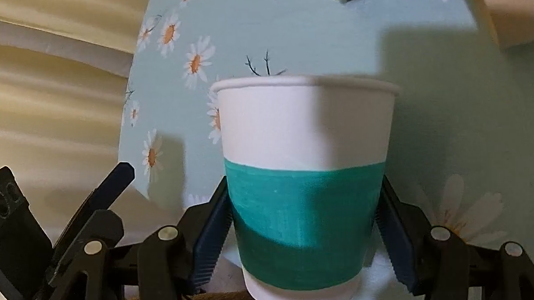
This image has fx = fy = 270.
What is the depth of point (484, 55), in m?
0.10
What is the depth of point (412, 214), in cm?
8.4
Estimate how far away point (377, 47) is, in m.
0.14
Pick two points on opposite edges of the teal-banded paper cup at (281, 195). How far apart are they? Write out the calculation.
Real size ≈ 5.3 cm
Edge pixels: (229, 195), (379, 195)
Size in pixels = 379 − 229 = 150 px
